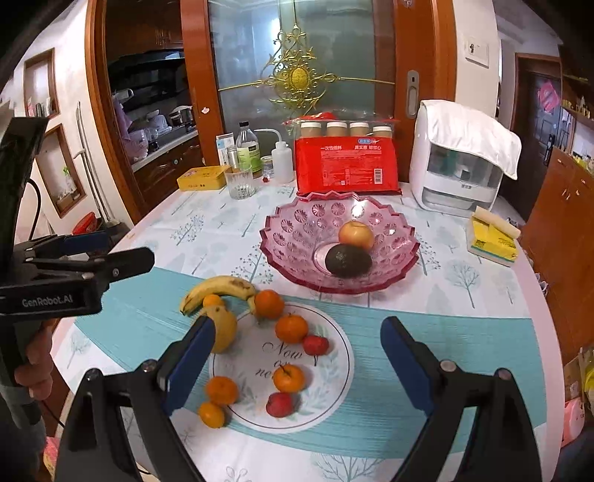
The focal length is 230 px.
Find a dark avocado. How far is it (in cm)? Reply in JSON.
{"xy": [345, 260], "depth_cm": 36.0}
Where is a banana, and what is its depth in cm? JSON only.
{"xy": [219, 285], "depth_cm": 36.0}
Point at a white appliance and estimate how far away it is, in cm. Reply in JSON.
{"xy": [460, 158], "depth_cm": 41.3}
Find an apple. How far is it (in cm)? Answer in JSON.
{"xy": [279, 405], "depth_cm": 21.9}
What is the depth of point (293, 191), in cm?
63.8
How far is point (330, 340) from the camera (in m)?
0.310
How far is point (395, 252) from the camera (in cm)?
37.9
